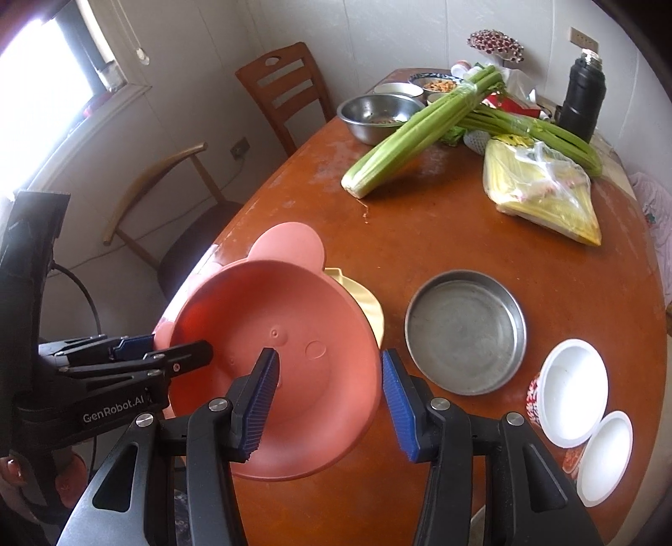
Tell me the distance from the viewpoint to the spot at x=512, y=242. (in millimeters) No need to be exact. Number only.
289
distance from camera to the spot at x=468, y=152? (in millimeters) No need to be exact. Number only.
388
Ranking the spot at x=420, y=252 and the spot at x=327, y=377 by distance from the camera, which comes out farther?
spot at x=420, y=252
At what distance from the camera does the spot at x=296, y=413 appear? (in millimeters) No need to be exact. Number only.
152
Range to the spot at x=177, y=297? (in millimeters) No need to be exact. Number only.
352
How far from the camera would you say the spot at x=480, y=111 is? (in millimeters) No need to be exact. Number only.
323
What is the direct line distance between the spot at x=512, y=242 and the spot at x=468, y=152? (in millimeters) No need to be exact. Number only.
215
